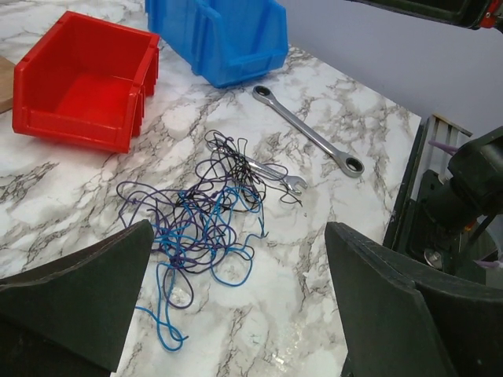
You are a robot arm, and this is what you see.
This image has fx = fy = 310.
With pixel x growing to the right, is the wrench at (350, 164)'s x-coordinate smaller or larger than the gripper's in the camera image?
larger
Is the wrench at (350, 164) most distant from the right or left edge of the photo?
left
